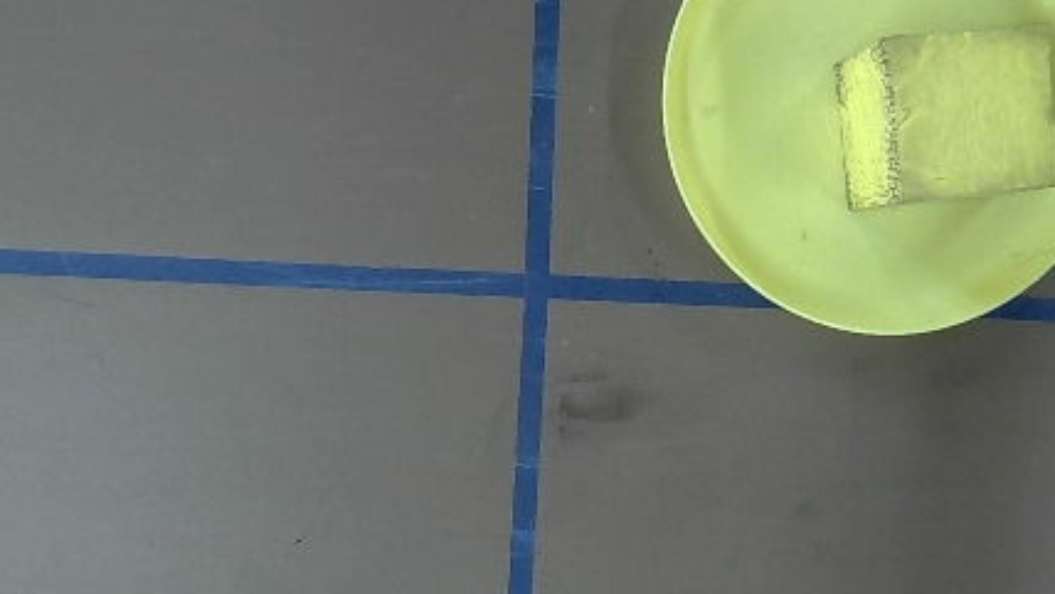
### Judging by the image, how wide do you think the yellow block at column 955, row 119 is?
80 mm

